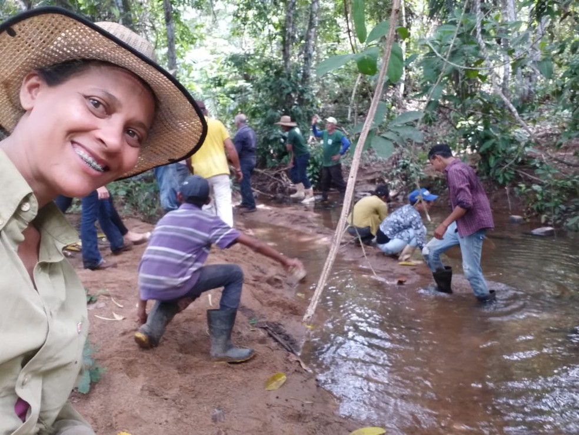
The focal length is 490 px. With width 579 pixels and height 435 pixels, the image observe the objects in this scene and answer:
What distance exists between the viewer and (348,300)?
573 centimetres

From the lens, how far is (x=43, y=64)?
135 cm

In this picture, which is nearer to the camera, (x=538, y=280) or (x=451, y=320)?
(x=451, y=320)

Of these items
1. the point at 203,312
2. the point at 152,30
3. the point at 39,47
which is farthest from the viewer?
the point at 152,30

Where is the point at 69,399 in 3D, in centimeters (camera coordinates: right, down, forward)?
(-128, 105, 286)

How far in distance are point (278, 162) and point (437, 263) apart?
760 centimetres

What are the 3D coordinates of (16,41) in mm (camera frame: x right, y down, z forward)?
(-715, -460, 1289)

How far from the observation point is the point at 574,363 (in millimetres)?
4121

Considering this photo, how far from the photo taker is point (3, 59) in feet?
4.37

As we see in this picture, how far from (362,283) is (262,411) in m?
3.41

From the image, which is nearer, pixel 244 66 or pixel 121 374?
pixel 121 374

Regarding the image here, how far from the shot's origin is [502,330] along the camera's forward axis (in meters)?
4.84

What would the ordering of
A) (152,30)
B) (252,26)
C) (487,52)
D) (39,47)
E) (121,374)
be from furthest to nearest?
(252,26) → (152,30) → (487,52) → (121,374) → (39,47)

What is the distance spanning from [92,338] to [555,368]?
12.2 ft

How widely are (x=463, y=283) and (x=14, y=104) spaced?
5836 mm

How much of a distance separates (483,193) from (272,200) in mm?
7237

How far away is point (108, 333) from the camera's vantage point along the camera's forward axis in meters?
3.83

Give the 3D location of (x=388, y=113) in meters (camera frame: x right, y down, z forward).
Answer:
(1.28, -1.34, 6.33)

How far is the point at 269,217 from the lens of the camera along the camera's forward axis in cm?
959

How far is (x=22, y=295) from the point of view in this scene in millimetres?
1070

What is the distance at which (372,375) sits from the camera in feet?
13.2

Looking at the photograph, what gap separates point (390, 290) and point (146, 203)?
13.7ft

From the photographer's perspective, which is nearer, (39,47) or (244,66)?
(39,47)
